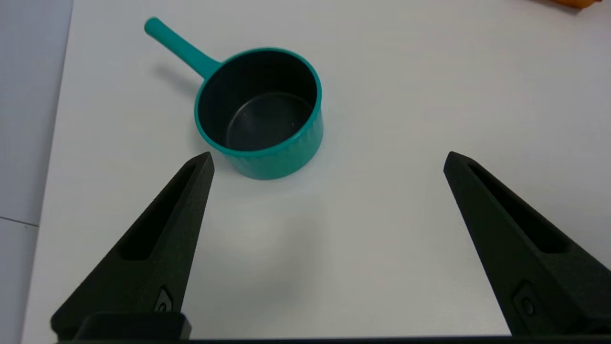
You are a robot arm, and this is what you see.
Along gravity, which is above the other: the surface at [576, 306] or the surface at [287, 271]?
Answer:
The surface at [576, 306] is higher.
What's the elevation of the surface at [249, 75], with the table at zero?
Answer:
It's 4.0 cm up.
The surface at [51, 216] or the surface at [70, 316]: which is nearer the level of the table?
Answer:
The surface at [51, 216] is lower.
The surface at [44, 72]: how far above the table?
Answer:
It's 1.9 cm up.
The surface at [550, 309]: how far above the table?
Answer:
Its height is 19.0 cm.
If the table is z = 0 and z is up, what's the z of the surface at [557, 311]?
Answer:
Its height is 19.2 cm.
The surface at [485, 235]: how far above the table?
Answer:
Its height is 17.1 cm.
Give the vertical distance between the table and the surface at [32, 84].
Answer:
Its height is 2.9 cm.
